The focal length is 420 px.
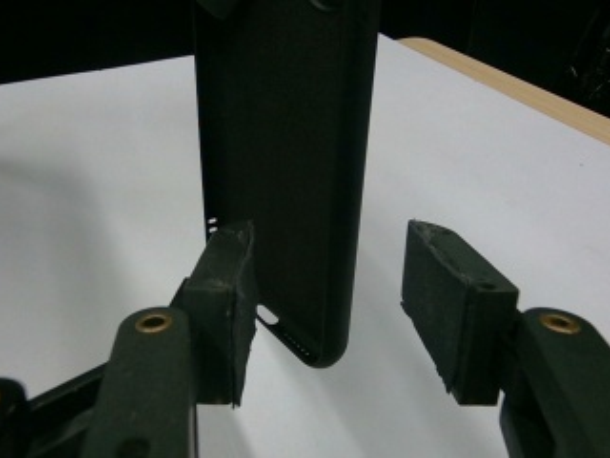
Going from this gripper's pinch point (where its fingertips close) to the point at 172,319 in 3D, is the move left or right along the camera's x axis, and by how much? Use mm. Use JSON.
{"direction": "left", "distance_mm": 27}

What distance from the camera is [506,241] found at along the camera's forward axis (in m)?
0.27

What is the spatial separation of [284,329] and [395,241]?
13.9cm

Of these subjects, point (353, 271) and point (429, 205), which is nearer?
point (353, 271)

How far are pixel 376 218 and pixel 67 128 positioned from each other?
28.3cm

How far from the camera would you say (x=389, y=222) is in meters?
0.28

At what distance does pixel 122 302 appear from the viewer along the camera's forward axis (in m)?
0.22

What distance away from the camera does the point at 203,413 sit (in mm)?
179

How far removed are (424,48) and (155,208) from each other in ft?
1.58

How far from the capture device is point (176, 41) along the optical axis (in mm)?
1117

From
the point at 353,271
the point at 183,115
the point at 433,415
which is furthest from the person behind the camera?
the point at 183,115

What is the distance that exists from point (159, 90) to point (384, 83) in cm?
23.9

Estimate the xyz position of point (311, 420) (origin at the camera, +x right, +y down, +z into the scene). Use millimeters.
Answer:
(3, 83, 178)

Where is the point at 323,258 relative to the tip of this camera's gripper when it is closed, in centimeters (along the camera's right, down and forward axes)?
(-0.1, 0.2, 0.6)

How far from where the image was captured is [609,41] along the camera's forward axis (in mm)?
1532

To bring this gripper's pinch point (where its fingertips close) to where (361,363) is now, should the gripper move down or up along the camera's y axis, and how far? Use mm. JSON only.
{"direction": "down", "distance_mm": 58}

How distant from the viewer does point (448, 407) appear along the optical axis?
0.18 meters

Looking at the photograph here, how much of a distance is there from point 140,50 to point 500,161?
1.05 meters

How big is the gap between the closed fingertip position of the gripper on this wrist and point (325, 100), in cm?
4.0

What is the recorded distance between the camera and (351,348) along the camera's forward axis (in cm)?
20.6

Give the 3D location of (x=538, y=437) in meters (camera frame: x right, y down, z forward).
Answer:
(0.037, 0.033, 0.066)

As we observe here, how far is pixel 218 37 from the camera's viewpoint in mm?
132

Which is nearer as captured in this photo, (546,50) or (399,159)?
(399,159)

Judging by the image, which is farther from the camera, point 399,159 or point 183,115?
point 183,115

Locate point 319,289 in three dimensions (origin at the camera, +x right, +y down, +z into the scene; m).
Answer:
(0.004, 0.018, 0.123)

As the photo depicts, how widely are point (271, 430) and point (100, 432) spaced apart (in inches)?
5.65

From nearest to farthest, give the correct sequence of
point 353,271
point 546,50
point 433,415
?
1. point 353,271
2. point 433,415
3. point 546,50
